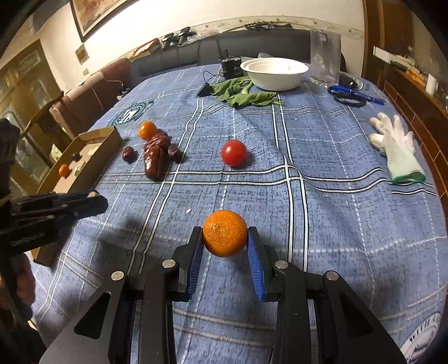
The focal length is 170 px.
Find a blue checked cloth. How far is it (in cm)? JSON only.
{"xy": [318, 195], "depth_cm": 14.5}
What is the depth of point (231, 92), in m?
0.315
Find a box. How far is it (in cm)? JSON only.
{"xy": [108, 140], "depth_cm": 26.2}
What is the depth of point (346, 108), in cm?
23.7
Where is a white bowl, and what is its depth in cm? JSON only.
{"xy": [271, 74], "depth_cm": 25.4}
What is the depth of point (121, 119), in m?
0.383
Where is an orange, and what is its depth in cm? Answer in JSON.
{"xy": [224, 230], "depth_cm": 10.5}
